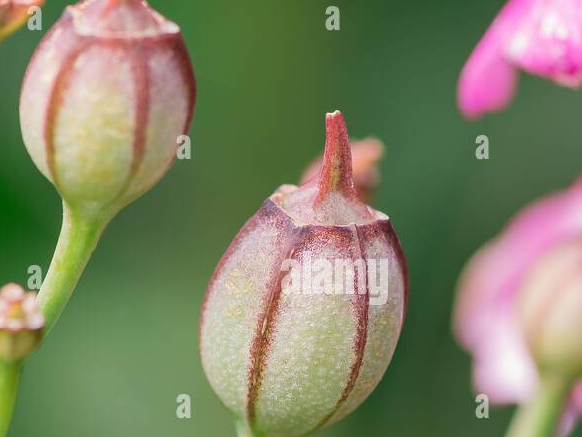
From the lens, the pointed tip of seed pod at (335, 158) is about 13.6 centimeters away.
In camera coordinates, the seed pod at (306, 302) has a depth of 13.7 centimeters.
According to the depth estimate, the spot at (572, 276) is 18.0 centimeters from the camera.
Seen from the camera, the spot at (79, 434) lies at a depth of 24.6 centimeters.
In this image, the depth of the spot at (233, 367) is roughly 14.0 centimeters.
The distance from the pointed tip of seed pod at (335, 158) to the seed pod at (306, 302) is 0.9 centimeters.
